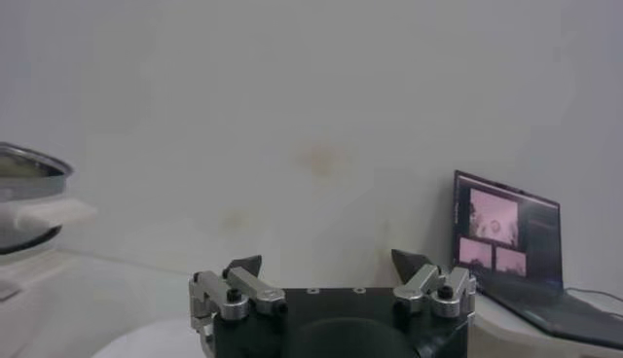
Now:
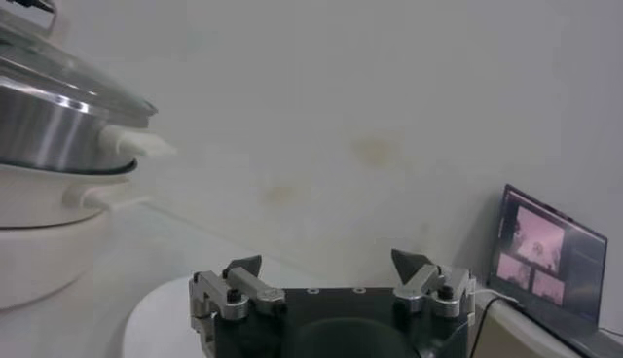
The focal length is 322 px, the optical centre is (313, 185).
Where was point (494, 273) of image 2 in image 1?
[457, 259]
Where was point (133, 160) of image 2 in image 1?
[53, 227]
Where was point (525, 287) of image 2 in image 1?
[488, 266]
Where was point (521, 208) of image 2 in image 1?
[473, 190]
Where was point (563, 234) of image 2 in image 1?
[517, 208]
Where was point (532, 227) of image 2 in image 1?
[487, 206]
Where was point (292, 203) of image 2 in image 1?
[250, 227]
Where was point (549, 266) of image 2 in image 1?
[508, 240]
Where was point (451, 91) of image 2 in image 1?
[385, 91]
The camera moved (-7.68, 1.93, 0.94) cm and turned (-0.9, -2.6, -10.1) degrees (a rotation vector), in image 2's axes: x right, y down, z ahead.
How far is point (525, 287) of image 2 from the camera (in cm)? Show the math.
Same point in image 1: (488, 266)
Lens distortion: small
Without the rotation = (488, 266) rotated by (0.9, 2.6, 10.1) degrees = (489, 294)
Parallax in x = 489 - 525 = -36 px
Pixels from centre = 489 - 313 = 176 px
Depth = (focal length * move right - pixels from centre * move ahead) / parallax = (322 * (-7.68) - 176 * 0.94) / (-36) = (-2472.96 - 165.44) / (-36) = -2638.4 / (-36) = 73.3 cm
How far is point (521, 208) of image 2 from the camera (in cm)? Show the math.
Same point in image 1: (473, 190)
Lens distortion: small
Without the rotation = (473, 190) rotated by (0.9, 2.6, 10.1) degrees = (488, 215)
Parallax in x = 488 - 521 = -33 px
Pixels from centre = 488 - 313 = 175 px
Depth = (focal length * move right - pixels from centre * move ahead) / parallax = (322 * (-7.68) - 175 * 0.94) / (-33) = (-2472.96 - 164.5) / (-33) = -2637.46 / (-33) = 79.9 cm
